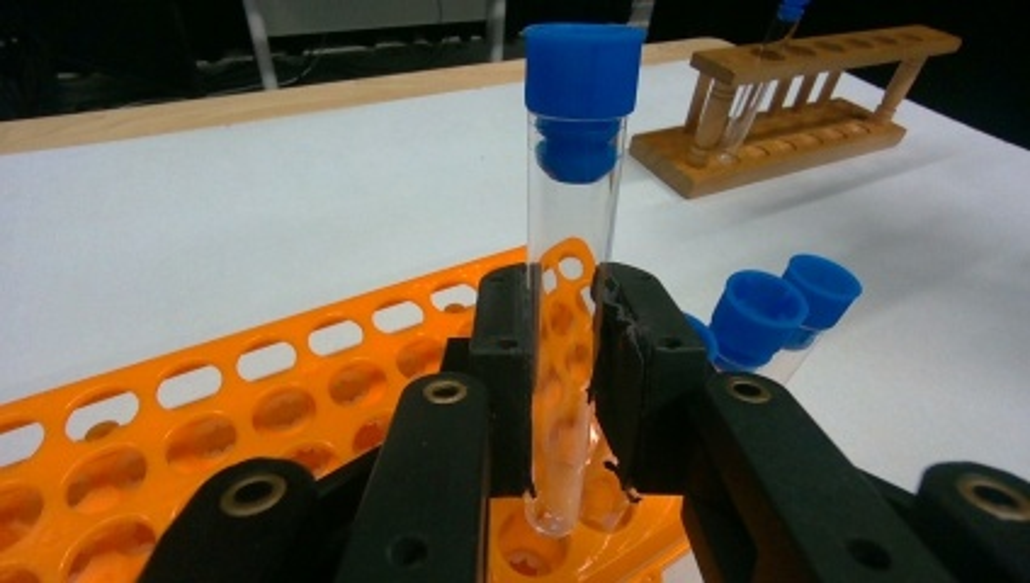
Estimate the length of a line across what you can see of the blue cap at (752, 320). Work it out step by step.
Physical span ≈ 1.5 cm
Endpoints: (723, 298), (783, 343)
Span in the image = √((783 - 723)² + (343 - 298)²) = 75 px
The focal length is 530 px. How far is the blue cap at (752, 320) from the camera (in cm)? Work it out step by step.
Distance = focal length · physical span / span in the image = 530 · 1.5 / 75 = 10.6 cm
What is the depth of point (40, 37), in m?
1.54
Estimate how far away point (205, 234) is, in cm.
28.6
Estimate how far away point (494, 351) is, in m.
0.07
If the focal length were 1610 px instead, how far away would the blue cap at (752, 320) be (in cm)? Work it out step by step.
Distance = focal length · physical span / span in the image = 1610 · 1.5 / 75 = 32.2 cm
